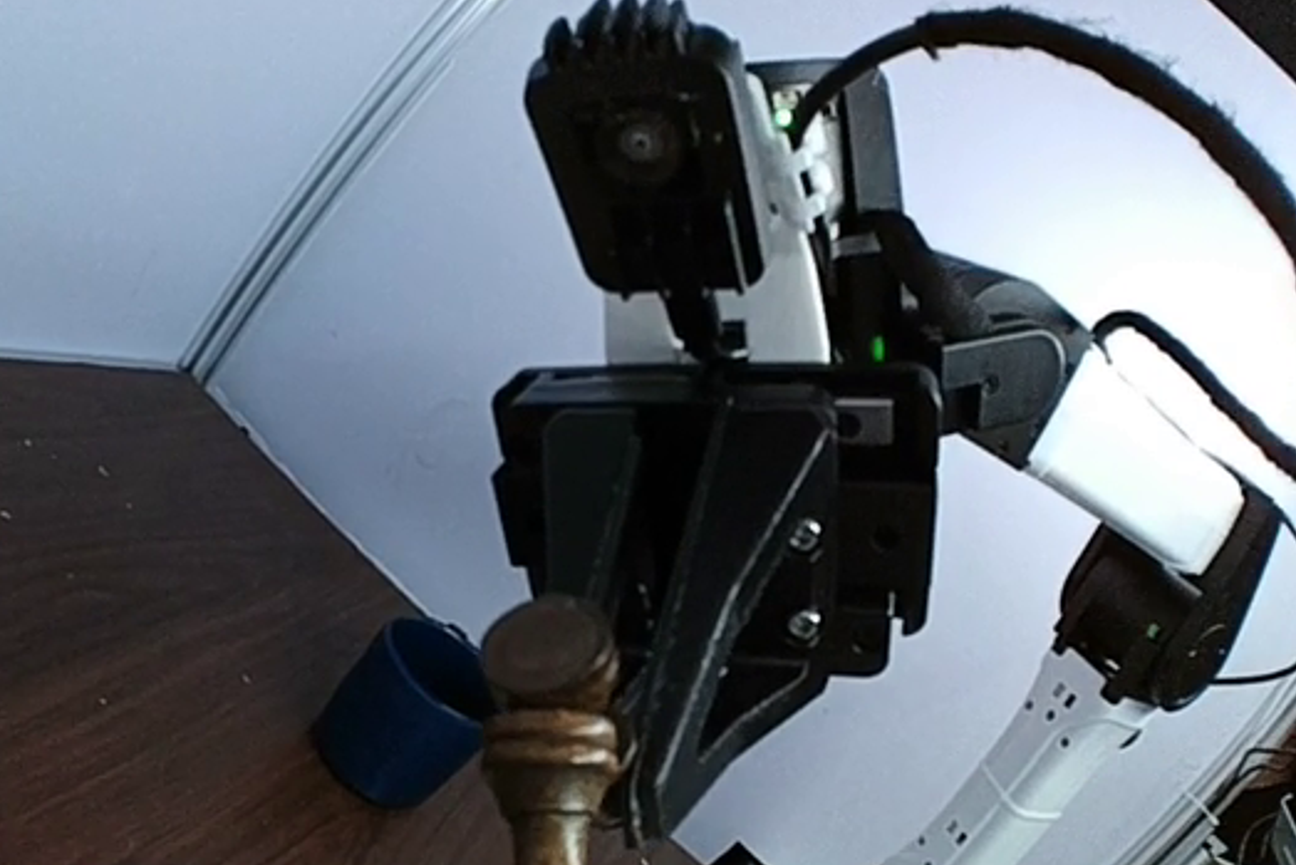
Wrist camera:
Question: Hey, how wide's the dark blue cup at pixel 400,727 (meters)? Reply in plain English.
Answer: The width of the dark blue cup at pixel 400,727 is 0.081 m.

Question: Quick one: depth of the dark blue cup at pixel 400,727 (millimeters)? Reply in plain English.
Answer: From the viewpoint of this photo, the dark blue cup at pixel 400,727 is 430 mm away.

